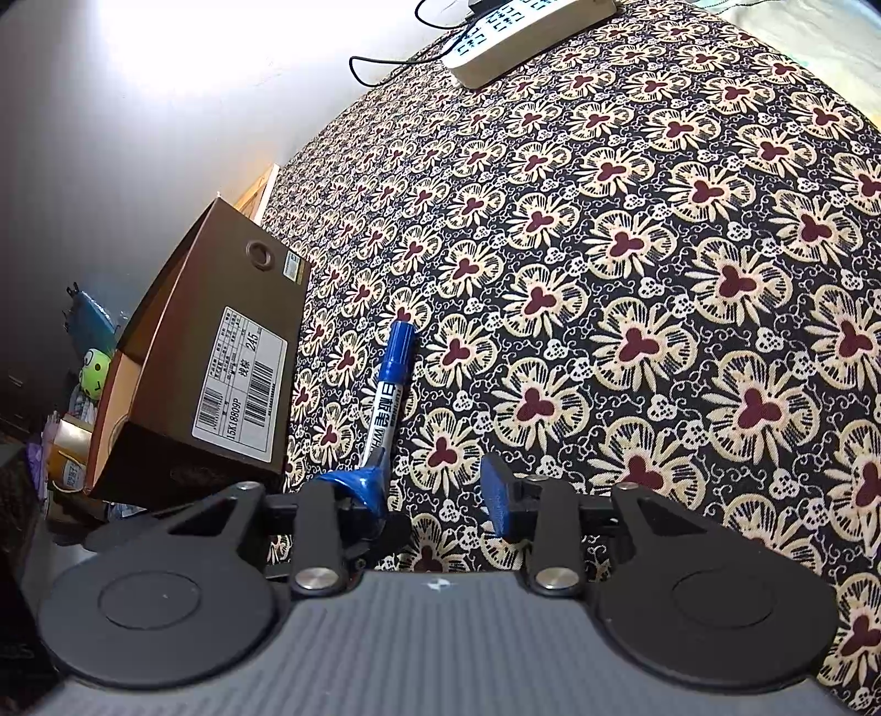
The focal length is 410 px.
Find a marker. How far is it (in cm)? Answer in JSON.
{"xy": [396, 361], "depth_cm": 21.5}
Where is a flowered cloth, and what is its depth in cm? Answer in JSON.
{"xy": [628, 249], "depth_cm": 16.5}
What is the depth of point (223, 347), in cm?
25.3
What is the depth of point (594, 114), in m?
0.209
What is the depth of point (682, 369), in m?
0.132
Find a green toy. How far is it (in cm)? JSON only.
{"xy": [93, 374], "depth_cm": 75.4}
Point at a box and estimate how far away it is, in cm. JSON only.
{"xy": [194, 411], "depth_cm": 21.9}
